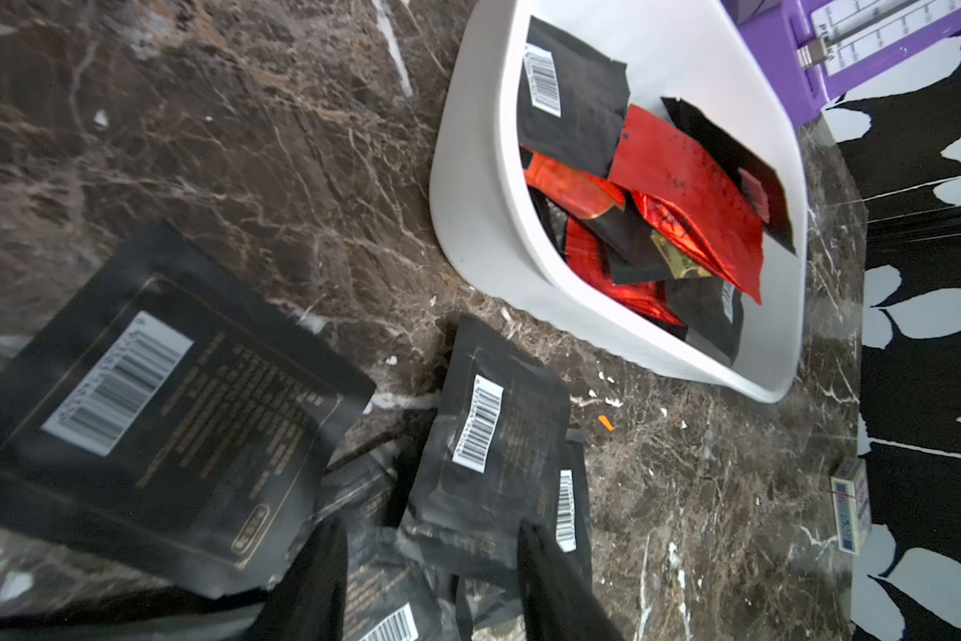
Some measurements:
Q: Suppose the barcode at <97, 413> slid a tiny bit right within the picture. Would its on-screen distance from the red-orange foil sachet at <662, 167> grow?
A: no
Q: Along the camera's left-right direction, which way would the barcode have to move to get closer to the red-orange foil sachet at <662, 167>: right or left?
A: right
Q: If a point cloud filter discards everything nearer than a cutoff distance, which of the red-orange foil sachet at <662, 167> or the barcode could survive while the other is cut?
A: the red-orange foil sachet
Q: Moving the barcode and the red-orange foil sachet at <662, 167> only sideways so that one eclipses the other as seen from the camera, which does the eclipsing, the barcode or the red-orange foil sachet at <662, 167>?
A: the barcode
Q: If objects in the photo were listed from top to bottom, which of the red-orange foil sachet at <662, 167> or the barcode would come later?
A: the barcode
